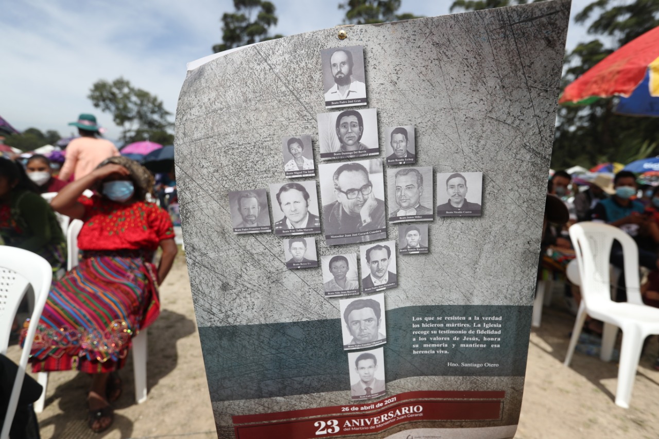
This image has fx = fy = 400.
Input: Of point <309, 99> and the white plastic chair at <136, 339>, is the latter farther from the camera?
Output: Yep
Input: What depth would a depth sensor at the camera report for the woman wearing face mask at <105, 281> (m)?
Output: 1.891 meters
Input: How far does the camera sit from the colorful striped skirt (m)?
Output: 1.779 meters
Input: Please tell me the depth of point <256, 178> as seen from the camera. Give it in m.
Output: 0.996 meters
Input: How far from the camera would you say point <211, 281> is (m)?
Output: 1.033 meters
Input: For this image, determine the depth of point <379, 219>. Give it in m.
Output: 1.028 meters
